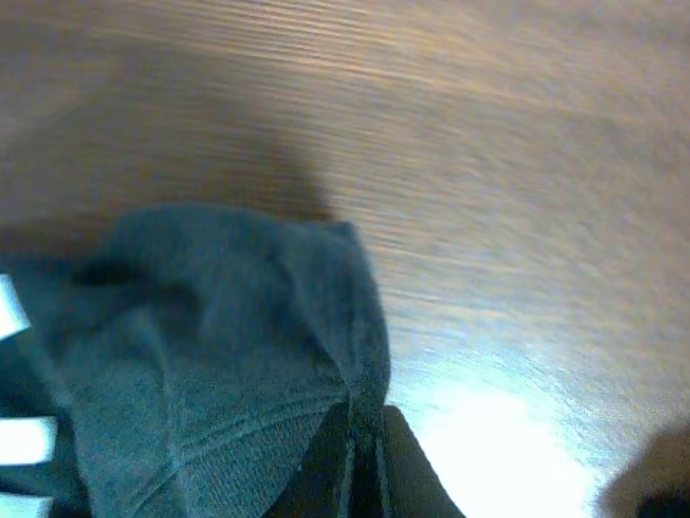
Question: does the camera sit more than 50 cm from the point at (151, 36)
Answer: nope

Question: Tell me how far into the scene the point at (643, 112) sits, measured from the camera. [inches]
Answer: 8.2

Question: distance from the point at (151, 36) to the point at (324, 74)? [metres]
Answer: 0.069

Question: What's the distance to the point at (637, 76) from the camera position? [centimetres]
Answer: 20.5

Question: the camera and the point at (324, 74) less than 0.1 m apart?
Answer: nope

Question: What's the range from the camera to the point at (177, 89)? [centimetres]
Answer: 19.0

